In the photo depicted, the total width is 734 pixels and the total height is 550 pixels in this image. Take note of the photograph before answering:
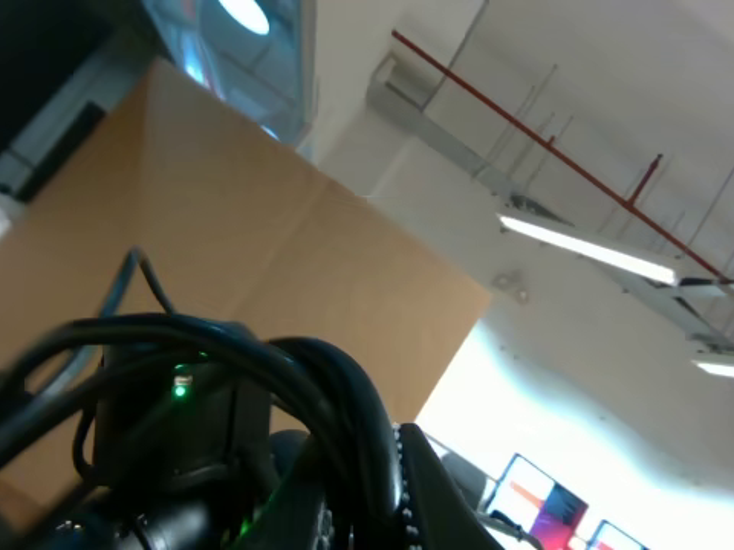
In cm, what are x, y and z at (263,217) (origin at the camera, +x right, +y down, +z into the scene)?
(-19.3, -10.7, 93.4)

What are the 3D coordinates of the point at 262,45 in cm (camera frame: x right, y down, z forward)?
(-38.4, -84.3, 181.6)

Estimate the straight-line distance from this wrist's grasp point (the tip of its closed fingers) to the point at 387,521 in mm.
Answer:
23

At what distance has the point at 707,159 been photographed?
2.789m

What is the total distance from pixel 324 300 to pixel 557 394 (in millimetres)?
3084

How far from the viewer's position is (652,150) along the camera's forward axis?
2969 mm

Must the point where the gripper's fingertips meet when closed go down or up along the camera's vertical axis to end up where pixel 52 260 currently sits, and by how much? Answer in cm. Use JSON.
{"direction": "up", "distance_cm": 6.0}

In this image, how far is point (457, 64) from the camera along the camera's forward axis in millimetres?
3168

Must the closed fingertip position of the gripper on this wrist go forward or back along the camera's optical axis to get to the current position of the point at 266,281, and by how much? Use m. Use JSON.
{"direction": "forward", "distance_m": 0.830}

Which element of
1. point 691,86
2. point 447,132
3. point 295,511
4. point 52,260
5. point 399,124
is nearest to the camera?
point 295,511

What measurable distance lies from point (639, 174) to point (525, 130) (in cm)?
78.0

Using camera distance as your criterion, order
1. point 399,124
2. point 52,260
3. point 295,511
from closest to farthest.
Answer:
1. point 295,511
2. point 52,260
3. point 399,124

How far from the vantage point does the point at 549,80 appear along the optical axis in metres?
2.962

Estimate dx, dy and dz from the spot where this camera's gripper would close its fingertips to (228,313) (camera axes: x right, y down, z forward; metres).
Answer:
(-0.254, 0.038, 0.819)

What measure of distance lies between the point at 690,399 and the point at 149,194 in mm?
4032

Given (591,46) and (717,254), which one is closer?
(591,46)

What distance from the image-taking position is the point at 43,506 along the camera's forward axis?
0.847 meters

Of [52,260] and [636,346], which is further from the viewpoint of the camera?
[636,346]

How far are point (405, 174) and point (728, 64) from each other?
1888 millimetres

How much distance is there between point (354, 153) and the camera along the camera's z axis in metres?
3.469

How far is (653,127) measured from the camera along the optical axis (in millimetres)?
2799

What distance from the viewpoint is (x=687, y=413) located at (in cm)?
361.3

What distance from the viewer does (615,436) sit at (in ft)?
11.677

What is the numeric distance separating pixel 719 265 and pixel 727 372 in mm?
715

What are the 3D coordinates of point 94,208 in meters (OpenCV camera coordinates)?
(-0.495, -0.120, 0.899)

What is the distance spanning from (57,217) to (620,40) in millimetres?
2606

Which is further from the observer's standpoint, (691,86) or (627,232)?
(627,232)
